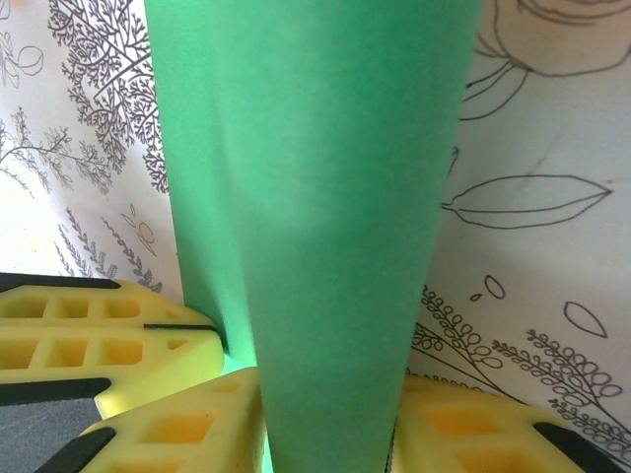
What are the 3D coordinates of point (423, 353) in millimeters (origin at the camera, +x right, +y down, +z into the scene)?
(22, 24, 79)

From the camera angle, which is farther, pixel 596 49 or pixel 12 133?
pixel 12 133

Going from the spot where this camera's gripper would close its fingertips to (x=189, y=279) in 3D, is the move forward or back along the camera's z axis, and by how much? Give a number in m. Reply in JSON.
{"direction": "forward", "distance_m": 0.028}

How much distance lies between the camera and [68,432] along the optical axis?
0.279 ft

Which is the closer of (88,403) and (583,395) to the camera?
(583,395)

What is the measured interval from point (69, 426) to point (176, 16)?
9.2 cm

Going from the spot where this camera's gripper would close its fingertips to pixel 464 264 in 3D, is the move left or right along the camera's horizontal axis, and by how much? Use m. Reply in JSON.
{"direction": "right", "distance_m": 0.024}

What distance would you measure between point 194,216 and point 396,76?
77 mm

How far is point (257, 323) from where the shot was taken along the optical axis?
0.061 m

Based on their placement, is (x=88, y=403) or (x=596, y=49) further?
(x=88, y=403)

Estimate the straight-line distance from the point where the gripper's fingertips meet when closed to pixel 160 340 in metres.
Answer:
0.048

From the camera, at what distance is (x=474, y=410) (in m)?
0.069

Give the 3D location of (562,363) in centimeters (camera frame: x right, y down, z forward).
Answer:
(4.0, 2.1, 6.3)

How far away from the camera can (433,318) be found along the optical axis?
74 millimetres

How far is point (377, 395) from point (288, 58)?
0.052m

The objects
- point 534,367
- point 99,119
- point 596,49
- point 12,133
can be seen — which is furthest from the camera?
point 12,133

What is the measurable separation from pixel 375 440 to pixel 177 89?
0.084m

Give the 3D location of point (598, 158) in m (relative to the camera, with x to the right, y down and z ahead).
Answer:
(0.036, -0.010, 0.049)

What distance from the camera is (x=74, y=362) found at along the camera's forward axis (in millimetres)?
98

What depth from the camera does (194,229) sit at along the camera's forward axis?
0.107 m

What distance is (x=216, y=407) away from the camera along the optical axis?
0.229 feet

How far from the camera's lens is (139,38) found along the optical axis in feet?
0.297

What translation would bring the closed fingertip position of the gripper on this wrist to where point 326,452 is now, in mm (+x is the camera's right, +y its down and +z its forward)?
(0, 3, -25)

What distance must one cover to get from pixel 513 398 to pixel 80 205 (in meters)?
0.155

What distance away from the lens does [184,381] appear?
0.106 metres

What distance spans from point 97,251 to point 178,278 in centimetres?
5.6

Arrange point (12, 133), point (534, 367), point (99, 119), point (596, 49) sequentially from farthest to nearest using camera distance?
1. point (12, 133)
2. point (99, 119)
3. point (534, 367)
4. point (596, 49)
